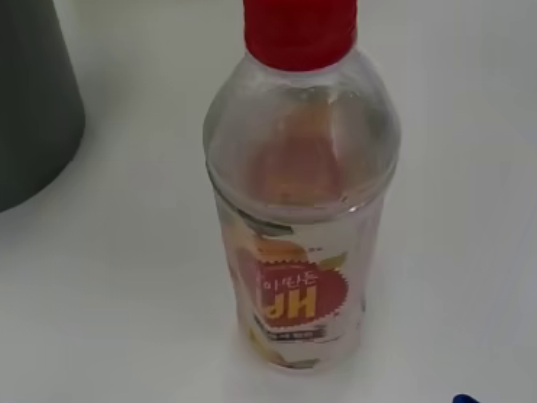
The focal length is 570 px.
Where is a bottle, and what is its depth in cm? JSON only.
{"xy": [301, 152], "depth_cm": 17.3}
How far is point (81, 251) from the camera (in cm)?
36.0
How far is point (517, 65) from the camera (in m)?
0.402
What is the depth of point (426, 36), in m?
0.426
